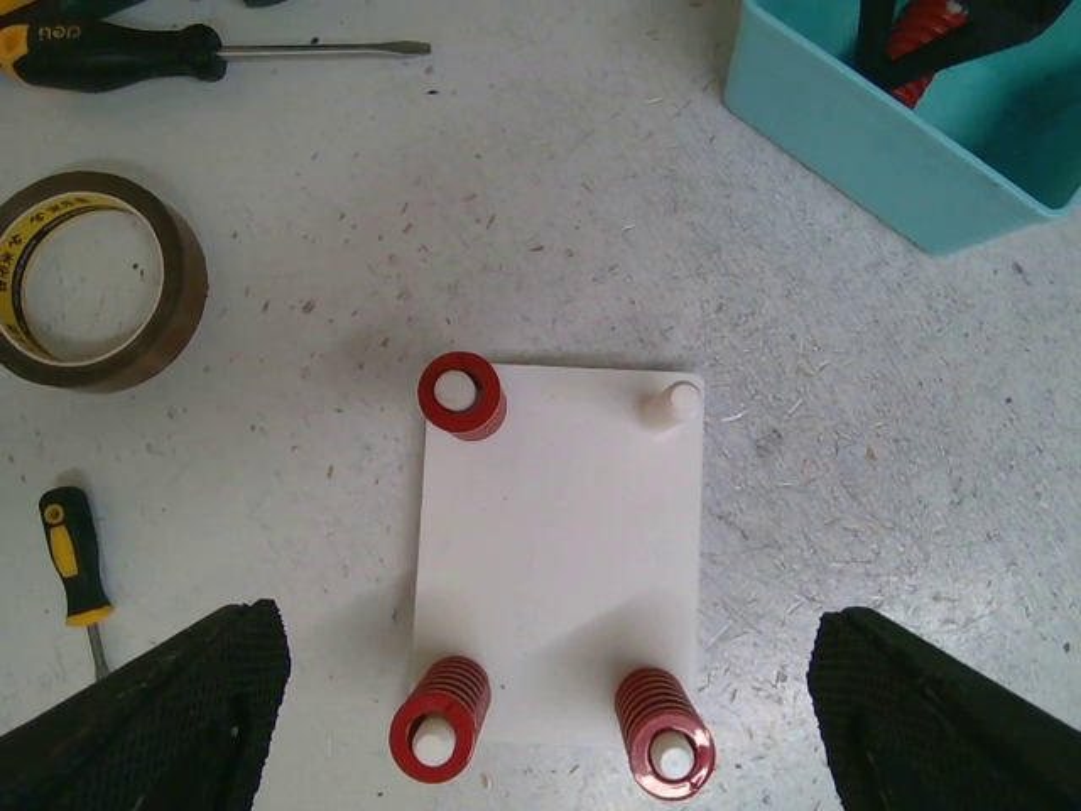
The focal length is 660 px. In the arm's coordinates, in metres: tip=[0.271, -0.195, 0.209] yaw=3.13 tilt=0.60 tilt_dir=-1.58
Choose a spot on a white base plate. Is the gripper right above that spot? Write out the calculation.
White base plate: pixel (558, 570)
Where the gripper would land: (560, 558)
Gap right in the picture: about -0.001 m
Gap up in the picture: about -0.005 m
Picture right, in the arm's axes = (cos(yaw), sin(yaw)) = (cos(3.13), sin(3.13)) = (-1.000, 0.012)
Picture up, in the arm's axes = (-sin(yaw), cos(yaw)) = (-0.012, -1.000)
Move = gap right * picture right + gap up * picture up = -0.001 * (-1.000, 0.012) + (-0.005) * (-0.012, -1.000) = (0.001, 0.005) m
Target = tip + move = (0.271, -0.195) + (0.001, 0.005) = (0.272, -0.190) m
Distance to move = sqrt(0.001^2 + 0.005^2) = 0.005 m
Lined up (within 0.02 m)? 0.005 < 0.02, so yes
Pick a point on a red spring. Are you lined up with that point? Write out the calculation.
Red spring: pixel (662, 727)
Where the gripper would land: (560, 558)
Gap right in the picture: about 0.035 m
Gap up in the picture: about -0.053 m
Picture right, in the arm's axes = (cos(yaw), sin(yaw)) = (cos(3.13), sin(3.13)) = (-1.000, 0.012)
Picture up, in the arm's axes = (-sin(yaw), cos(yaw)) = (-0.012, -1.000)
Move = gap right * picture right + gap up * picture up = 0.035 * (-1.000, 0.012) + (-0.053) * (-0.012, -1.000) = (-0.034, 0.053) m
Target = tip + move = (0.271, -0.195) + (-0.034, 0.053) = (0.237, -0.142) m
Distance to move = sqrt((-0.034)^2 + 0.053^2) = 0.063 m
Lined up (within 0.02 m)? 0.063 >= 0.02, so no
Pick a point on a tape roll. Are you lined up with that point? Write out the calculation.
Tape roll: pixel (70, 195)
Where the gripper would land: (560, 558)
Gap right in the picture: about -0.224 m
Gap up in the picture: about 0.163 m
Picture right, in the arm's axes = (cos(yaw), sin(yaw)) = (cos(3.13), sin(3.13)) = (-1.000, 0.012)
Picture up, in the arm's axes = (-sin(yaw), cos(yaw)) = (-0.012, -1.000)
Move = gap right * picture right + gap up * picture up = -0.224 * (-1.000, 0.012) + 0.163 * (-0.012, -1.000) = (0.222, -0.166) m
Target = tip + move = (0.271, -0.195) + (0.222, -0.166) = (0.493, -0.361) m
Distance to move = sqrt(0.222^2 + (-0.166)^2) = 0.277 m
Lined up (within 0.02 m)? 0.277 >= 0.02, so no
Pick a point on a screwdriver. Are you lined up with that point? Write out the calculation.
Screwdriver: pixel (73, 54)
Where the gripper would land: (560, 558)
Gap right in the picture: about -0.221 m
Gap up in the picture: about 0.226 m
Picture right, in the arm's axes = (cos(yaw), sin(yaw)) = (cos(3.13), sin(3.13)) = (-1.000, 0.012)
Picture up, in the arm's axes = (-sin(yaw), cos(yaw)) = (-0.012, -1.000)
Move = gap right * picture right + gap up * picture up = -0.221 * (-1.000, 0.012) + 0.226 * (-0.012, -1.000) = (0.218, -0.229) m
Target = tip + move = (0.271, -0.195) + (0.218, -0.229) = (0.489, -0.424) m
Distance to move = sqrt(0.218^2 + (-0.229)^2) = 0.316 m
Lined up (within 0.02 m)? 0.316 >= 0.02, so no
